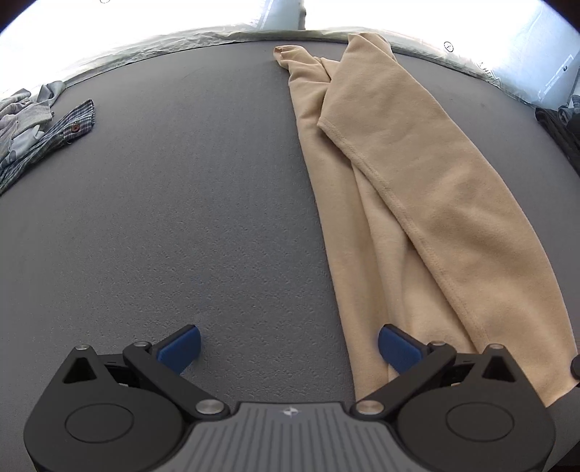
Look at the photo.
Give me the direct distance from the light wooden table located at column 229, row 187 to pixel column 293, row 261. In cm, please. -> I don't see a light wooden table.
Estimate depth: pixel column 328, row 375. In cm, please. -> 14.2cm
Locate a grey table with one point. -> column 181, row 203
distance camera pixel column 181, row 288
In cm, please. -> 16.3cm
